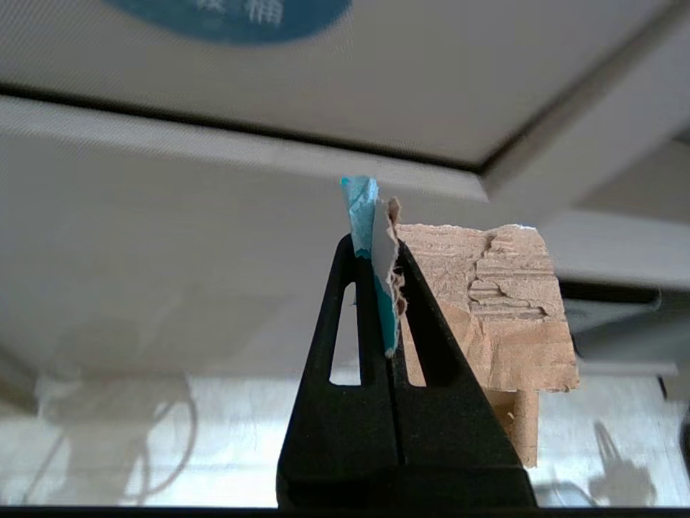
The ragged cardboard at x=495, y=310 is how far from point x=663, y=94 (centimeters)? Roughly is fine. The distance is about 13 cm.
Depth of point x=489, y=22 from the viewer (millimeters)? 162 mm, roughly.
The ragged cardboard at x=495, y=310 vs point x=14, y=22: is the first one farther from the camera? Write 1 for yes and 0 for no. 0
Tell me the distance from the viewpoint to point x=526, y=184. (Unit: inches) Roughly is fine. Maybe 9 in.
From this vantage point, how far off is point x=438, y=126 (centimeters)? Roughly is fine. I'd estimate 22 cm.
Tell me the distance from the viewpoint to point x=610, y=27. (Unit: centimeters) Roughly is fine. It's about 17 cm away.
